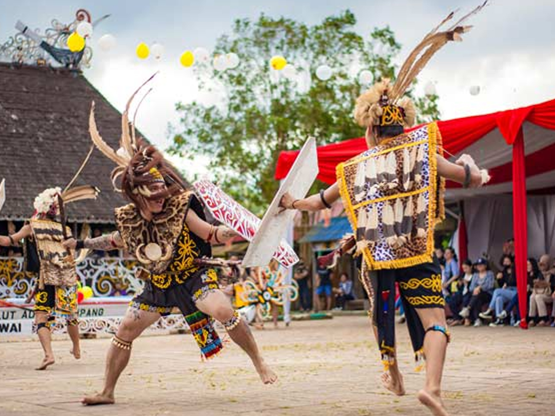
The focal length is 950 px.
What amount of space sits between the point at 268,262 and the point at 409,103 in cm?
132

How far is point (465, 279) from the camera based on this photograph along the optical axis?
17.1 m

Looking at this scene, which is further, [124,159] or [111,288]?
[111,288]

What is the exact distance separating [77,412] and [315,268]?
26.0m

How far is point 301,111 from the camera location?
30.2 m

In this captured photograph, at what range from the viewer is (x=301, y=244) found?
1330 inches

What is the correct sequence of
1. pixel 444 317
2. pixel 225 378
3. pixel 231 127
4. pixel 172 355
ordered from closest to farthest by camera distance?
pixel 444 317
pixel 225 378
pixel 172 355
pixel 231 127

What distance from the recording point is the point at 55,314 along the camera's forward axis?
404 inches

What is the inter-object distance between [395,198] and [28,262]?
615cm

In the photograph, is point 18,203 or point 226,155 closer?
point 18,203

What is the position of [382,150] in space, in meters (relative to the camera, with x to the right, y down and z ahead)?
(0.60, -0.33, 5.43)

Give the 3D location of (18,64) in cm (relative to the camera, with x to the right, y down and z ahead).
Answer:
(-724, -401, 2666)

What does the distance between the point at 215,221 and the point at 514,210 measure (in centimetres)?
1104

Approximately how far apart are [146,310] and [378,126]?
203cm

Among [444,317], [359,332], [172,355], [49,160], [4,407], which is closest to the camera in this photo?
[444,317]

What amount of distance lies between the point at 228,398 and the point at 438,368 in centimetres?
200

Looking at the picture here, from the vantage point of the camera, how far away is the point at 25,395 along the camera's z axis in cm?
695

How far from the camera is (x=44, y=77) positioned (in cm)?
2660

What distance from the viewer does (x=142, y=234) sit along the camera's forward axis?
6.38 metres

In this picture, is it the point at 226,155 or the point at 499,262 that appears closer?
the point at 499,262

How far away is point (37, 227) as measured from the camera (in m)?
10.4

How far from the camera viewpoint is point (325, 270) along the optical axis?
90.3ft

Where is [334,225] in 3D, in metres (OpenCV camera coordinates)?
(1.94, 0.61, 32.20)
